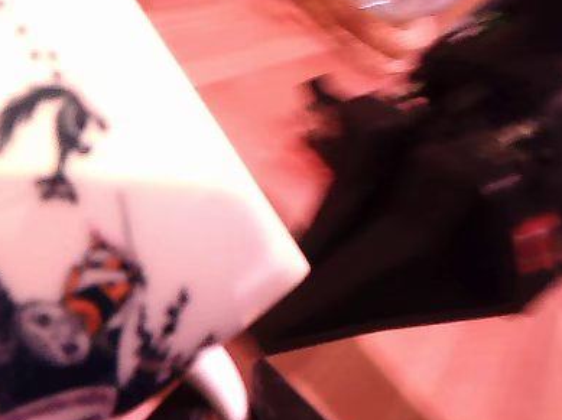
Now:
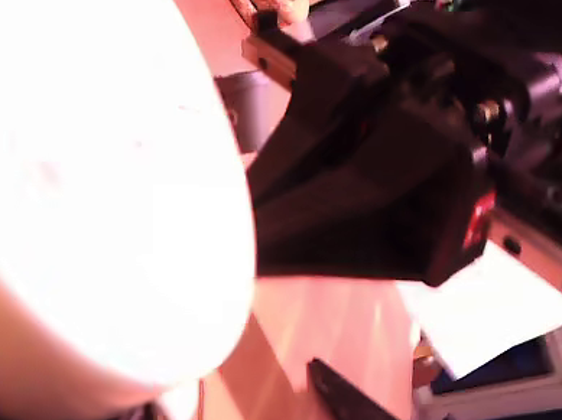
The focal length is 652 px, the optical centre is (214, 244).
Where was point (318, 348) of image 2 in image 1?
[486, 364]
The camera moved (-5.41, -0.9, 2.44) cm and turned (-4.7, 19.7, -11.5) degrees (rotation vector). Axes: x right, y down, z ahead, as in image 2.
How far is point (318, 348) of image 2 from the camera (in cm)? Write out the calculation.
Match in image 1: (486, 364)
Lens distortion: small
Corrected for the turn = (486, 364) rotated by (4.7, -19.7, 11.5) degrees = (226, 329)
Parallax in x = 226 - 318 = -92 px
Pixels from centre = 226 - 214 = 12 px
Depth = (focal length × move right - pixels from centre × move ahead) / parallax = (652 × (-5.41) - 12 × 2.44) / (-92) = (-3527.32 - 29.28) / (-92) = -3556.6 / (-92) = 38.7 cm
